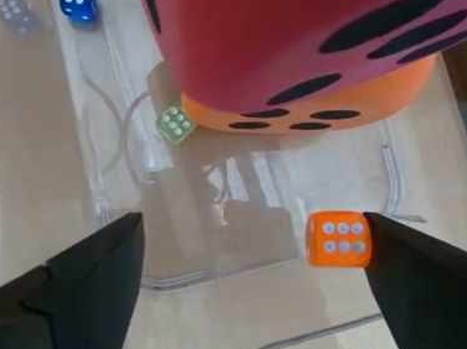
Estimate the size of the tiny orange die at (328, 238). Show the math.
Physical size ≈ 1.6 cm
Opposite edges: (306, 238), (370, 238)
Size in the image = 370 - 306 = 64 px
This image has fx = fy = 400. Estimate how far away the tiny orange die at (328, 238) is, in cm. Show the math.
Distance = focal length · physical size / size in the image = 400 · 1.6 / 64 = 10.0 cm
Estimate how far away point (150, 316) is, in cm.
18.1
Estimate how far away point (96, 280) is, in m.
0.074
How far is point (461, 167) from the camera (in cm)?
20.3
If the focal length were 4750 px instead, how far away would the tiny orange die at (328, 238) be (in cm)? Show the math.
Distance = focal length · physical size / size in the image = 4750 · 1.6 / 64 = 118.8 cm
